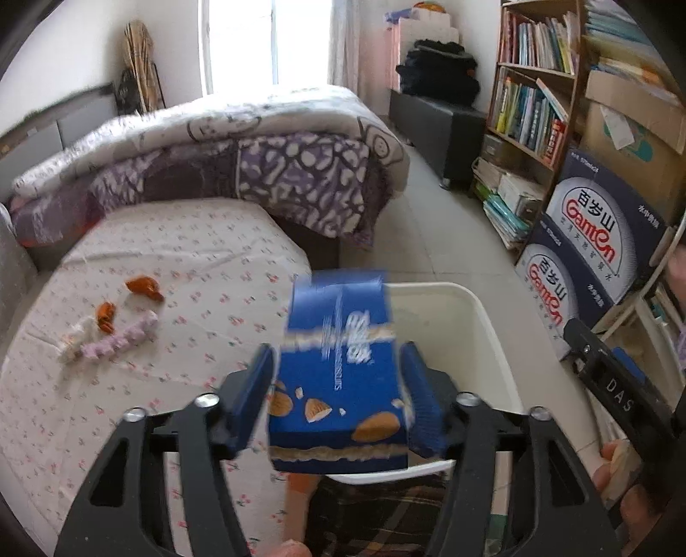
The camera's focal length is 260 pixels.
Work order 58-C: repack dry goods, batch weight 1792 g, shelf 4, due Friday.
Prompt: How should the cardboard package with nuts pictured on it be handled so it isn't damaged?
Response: Grip it gently by its sides so the cardboard isn't crushed.

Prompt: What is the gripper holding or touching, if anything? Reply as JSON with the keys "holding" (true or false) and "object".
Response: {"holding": true, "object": "blue box"}

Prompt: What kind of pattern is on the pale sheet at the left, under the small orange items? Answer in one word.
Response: Floral

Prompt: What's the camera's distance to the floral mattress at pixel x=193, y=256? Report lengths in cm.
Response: 36.2 centimetres

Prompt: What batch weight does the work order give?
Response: The work order gives a batch weight of 1792 g.

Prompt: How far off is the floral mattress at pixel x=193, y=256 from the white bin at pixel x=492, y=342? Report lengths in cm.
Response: 43.3 centimetres

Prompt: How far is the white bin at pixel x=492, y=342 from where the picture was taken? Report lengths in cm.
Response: 27.4 centimetres

